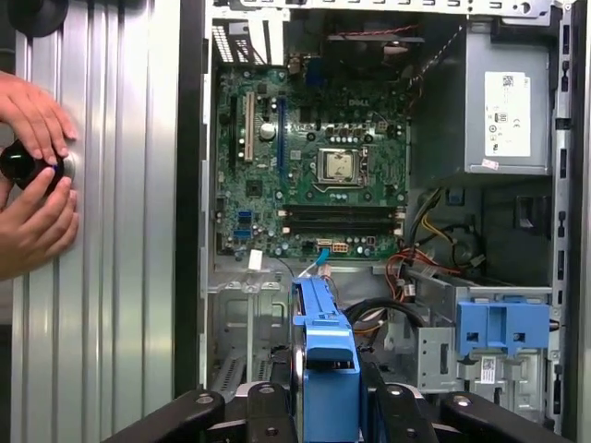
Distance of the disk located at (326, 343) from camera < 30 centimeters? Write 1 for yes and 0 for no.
1
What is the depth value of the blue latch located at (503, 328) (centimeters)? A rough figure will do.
The z-distance from the camera to the blue latch located at (503, 328) is 33 centimeters.
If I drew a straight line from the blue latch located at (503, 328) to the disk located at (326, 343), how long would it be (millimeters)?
Straight-line distance, the blue latch located at (503, 328) to the disk located at (326, 343): 261 millimeters.
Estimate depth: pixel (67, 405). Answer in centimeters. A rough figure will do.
Looking through the camera, pixel (67, 405) is about 48 centimeters away.
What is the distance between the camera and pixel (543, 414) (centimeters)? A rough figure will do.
Seen from the camera, pixel (543, 414) lies at a depth of 34 centimeters.
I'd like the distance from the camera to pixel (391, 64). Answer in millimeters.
Along the camera's viewing axis, pixel (391, 64) is 389 millimeters out.
